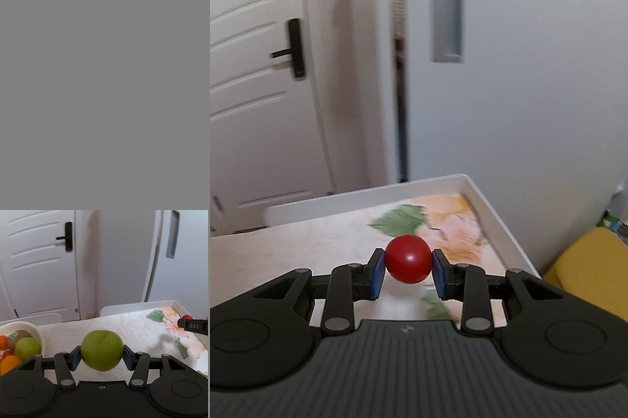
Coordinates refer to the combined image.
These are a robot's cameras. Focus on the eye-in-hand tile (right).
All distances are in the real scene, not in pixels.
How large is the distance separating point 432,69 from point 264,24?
95.1 cm

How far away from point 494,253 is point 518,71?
28.6cm

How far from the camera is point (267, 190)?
3.775 feet

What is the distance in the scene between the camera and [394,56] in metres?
0.261

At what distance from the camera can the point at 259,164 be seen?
1.038 m

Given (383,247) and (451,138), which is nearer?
(383,247)

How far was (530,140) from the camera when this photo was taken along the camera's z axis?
0.419 meters

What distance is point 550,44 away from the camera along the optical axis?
29.3 cm

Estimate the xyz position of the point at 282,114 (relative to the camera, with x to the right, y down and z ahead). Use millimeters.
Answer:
(-629, -438, 924)

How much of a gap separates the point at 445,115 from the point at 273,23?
95.6 centimetres

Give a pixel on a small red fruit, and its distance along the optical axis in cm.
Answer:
(408, 263), 12.9 cm

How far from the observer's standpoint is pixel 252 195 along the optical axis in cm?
113.5

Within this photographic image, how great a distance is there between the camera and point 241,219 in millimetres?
1205

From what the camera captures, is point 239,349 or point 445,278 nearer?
point 239,349

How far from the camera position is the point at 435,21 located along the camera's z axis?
24.0cm

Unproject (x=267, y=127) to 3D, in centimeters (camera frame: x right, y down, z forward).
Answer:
(-72.2, -38.4, 93.8)

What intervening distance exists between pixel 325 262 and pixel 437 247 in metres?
0.128

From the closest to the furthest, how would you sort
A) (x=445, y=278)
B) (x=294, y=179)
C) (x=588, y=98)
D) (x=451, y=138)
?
1. (x=445, y=278)
2. (x=451, y=138)
3. (x=588, y=98)
4. (x=294, y=179)
